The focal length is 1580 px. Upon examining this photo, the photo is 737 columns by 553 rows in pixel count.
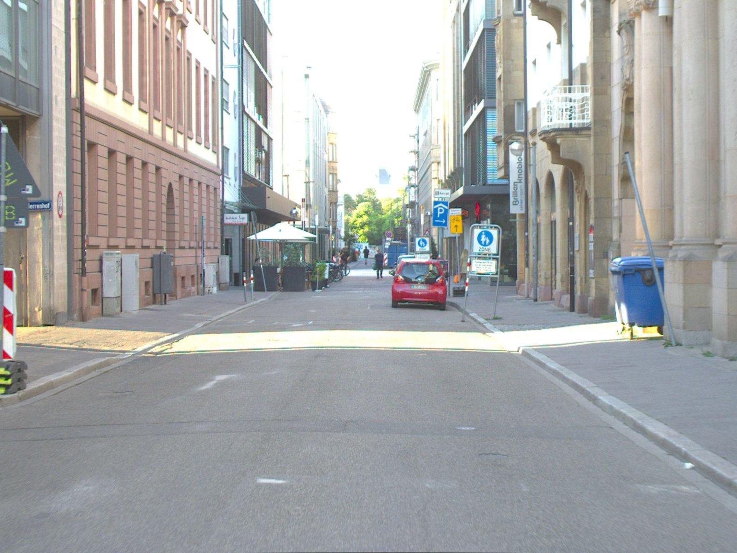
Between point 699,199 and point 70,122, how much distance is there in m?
13.9

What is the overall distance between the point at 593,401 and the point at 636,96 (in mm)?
16994

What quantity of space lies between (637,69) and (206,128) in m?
26.1

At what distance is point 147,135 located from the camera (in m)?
41.8

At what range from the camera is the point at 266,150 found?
78023mm

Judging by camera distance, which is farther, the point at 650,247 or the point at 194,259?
the point at 194,259

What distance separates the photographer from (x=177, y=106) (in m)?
47.8

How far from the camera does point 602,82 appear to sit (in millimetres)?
36860

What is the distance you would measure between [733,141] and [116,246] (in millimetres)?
17646

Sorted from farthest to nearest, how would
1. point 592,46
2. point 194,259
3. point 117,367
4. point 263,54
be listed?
point 263,54 → point 194,259 → point 592,46 → point 117,367

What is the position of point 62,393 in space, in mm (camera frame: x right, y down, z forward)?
(-3721, 1410, 19246)

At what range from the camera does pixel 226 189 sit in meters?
61.4

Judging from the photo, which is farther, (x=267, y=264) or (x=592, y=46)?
(x=267, y=264)

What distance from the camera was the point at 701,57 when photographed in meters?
23.9

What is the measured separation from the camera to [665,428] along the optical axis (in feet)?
45.6

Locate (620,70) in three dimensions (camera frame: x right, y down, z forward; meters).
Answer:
(5.56, -4.51, 34.77)

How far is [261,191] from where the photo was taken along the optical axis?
242ft

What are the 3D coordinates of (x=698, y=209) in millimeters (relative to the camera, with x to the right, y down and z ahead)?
(5100, -1017, 24346)

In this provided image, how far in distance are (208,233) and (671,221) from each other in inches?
1194

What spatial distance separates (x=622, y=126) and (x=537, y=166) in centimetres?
1554

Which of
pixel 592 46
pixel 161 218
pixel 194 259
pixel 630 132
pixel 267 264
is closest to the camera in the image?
pixel 630 132

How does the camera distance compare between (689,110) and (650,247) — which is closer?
(689,110)

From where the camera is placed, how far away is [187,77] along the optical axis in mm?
50483
